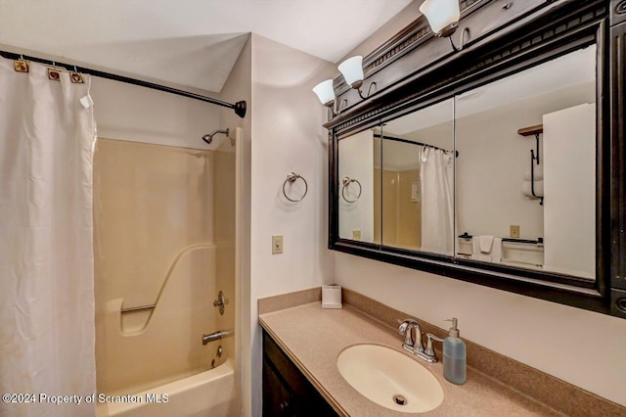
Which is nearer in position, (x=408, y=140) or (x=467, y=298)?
(x=467, y=298)

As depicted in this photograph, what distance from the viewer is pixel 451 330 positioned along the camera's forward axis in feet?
2.87

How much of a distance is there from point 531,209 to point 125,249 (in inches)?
89.5

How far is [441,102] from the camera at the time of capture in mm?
957

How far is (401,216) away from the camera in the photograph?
1149 mm

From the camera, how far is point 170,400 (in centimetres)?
124

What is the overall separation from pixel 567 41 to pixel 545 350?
88 cm

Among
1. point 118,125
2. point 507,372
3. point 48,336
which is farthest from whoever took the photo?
point 118,125

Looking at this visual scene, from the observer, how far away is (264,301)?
1371 millimetres

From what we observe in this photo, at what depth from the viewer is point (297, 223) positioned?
1492mm

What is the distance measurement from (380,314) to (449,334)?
42 cm

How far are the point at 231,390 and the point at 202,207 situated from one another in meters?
1.31

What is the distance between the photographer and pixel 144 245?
5.98 feet

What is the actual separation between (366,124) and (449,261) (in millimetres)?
785

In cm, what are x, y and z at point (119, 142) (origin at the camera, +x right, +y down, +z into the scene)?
(-138, -47, 174)

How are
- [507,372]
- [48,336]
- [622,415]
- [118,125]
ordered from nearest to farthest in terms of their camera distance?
1. [622,415]
2. [507,372]
3. [48,336]
4. [118,125]

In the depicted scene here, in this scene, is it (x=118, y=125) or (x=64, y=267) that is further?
(x=118, y=125)

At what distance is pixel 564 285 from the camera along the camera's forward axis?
62 cm

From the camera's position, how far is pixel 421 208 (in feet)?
3.47

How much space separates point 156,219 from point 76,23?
1.21m

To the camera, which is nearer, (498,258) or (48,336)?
(498,258)

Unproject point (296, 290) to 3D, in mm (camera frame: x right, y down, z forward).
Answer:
(-98, 496, 1482)

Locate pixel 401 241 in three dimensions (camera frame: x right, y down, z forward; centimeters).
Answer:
(40, 15, 112)
